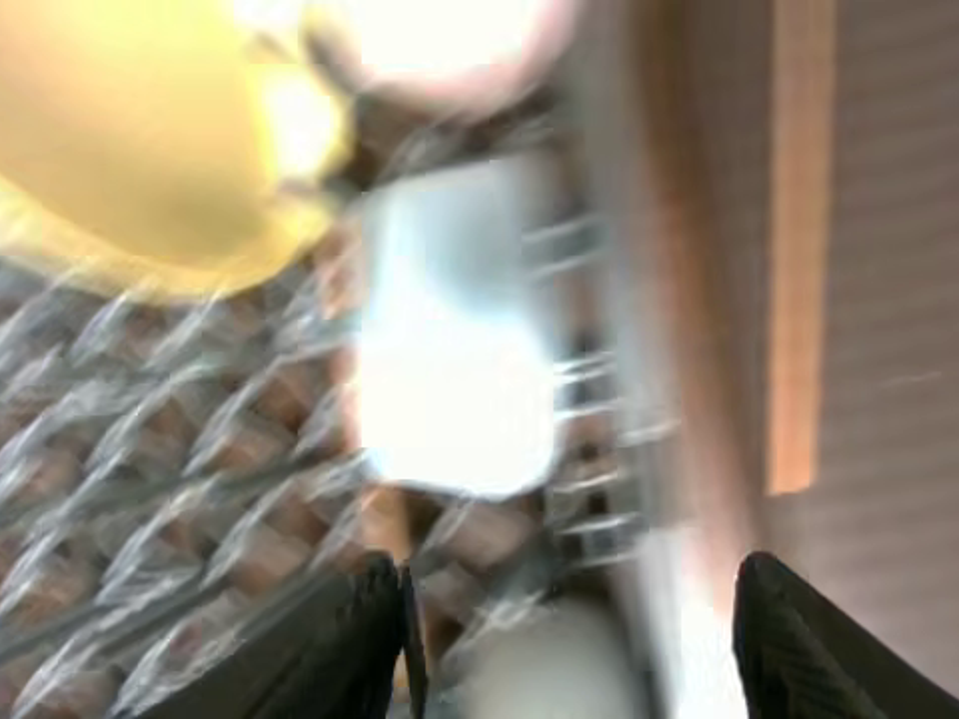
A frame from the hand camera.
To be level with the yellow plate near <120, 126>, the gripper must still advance 18cm.
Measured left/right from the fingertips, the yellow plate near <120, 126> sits 16cm to the left.
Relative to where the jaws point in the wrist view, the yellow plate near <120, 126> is 5cm up.
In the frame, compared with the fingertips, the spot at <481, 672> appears lower.
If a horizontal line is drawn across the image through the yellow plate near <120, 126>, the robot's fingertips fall below it.
